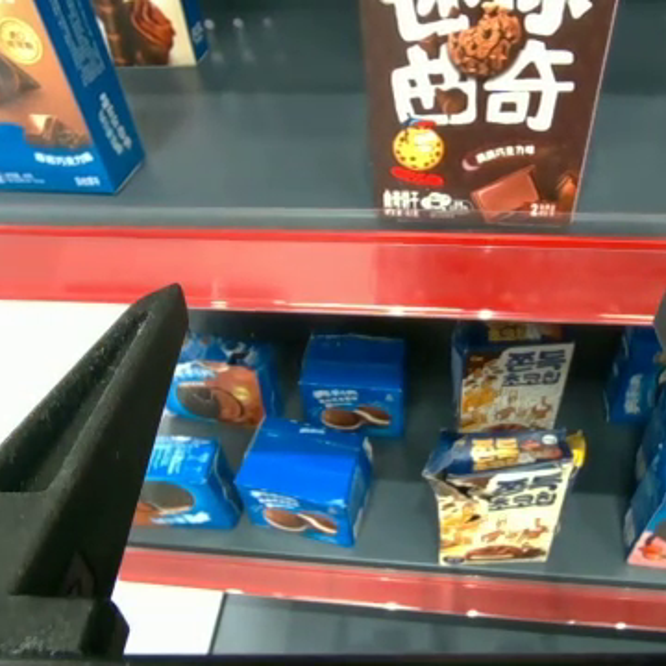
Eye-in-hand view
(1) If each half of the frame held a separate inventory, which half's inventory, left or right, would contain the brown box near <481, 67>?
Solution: Right
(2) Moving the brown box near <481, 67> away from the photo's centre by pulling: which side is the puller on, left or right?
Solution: Right
